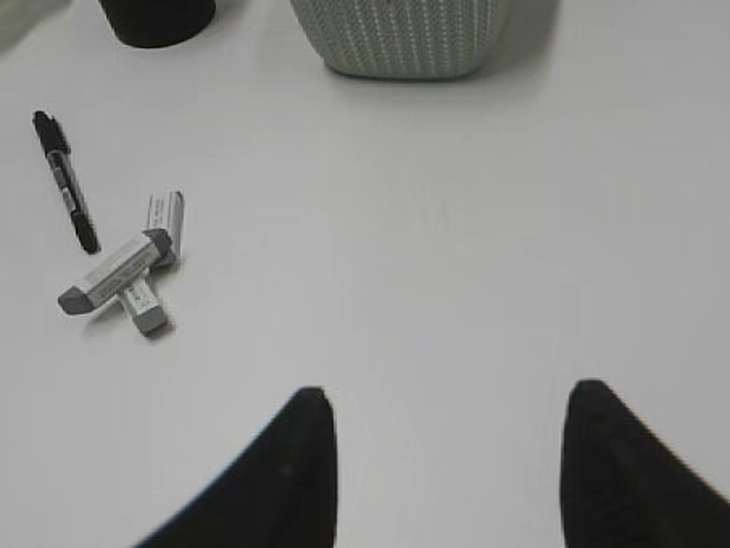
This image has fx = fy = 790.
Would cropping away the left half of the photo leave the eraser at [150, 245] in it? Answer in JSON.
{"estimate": "no"}
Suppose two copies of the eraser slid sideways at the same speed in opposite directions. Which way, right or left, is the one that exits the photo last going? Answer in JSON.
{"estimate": "right"}
